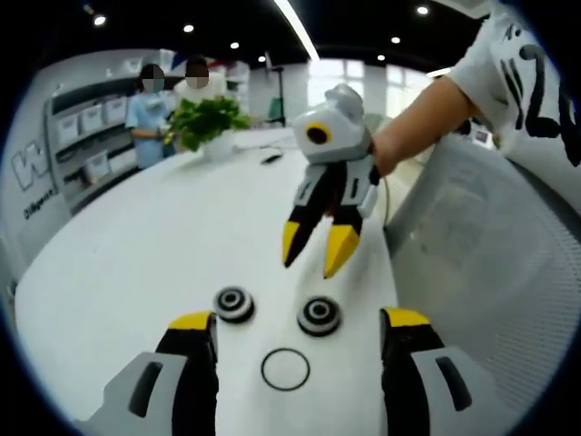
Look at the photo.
Relative to the camera, is the surface at (150, 284) nearer than the surface at (175, 157)?
=> yes
For this image, determine the depth of the surface at (437, 259). Answer in a sentence.
=> The camera is separated from the surface at (437, 259) by 203 millimetres.
From this vantage point, how far off is the surface at (184, 352)? Answer in a sentence.
=> From the lens, the surface at (184, 352) is about 59 millimetres away.
Which is farther out, the surface at (243, 99) or the surface at (351, 139)? Answer in a sentence.
=> In this photo, of the surface at (243, 99) and the surface at (351, 139), the more distant one is the surface at (243, 99).
Next, the distance between the surface at (351, 139) and the surface at (184, 352). Answer in a sentence.
=> The segment joining the surface at (351, 139) and the surface at (184, 352) has a length of 209 millimetres.
Checking: how far is the surface at (352, 333) from my camera right now? Answer in a sentence.
=> The distance from the camera to the surface at (352, 333) comes out to 164 millimetres.
